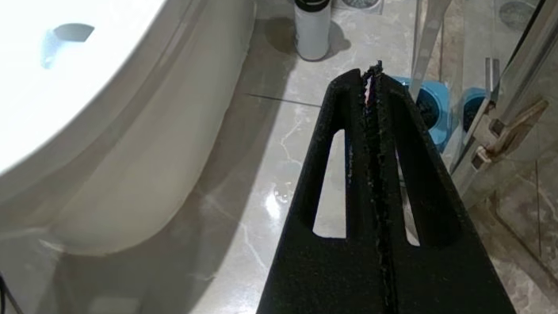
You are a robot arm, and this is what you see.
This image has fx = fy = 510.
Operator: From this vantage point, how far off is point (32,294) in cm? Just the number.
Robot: 75.7
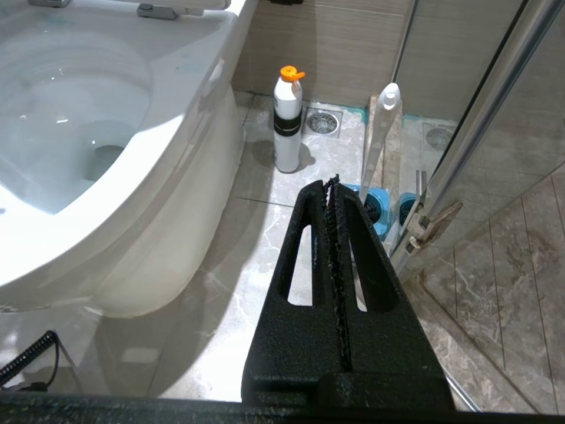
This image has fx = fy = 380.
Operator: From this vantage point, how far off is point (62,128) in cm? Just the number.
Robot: 63.1
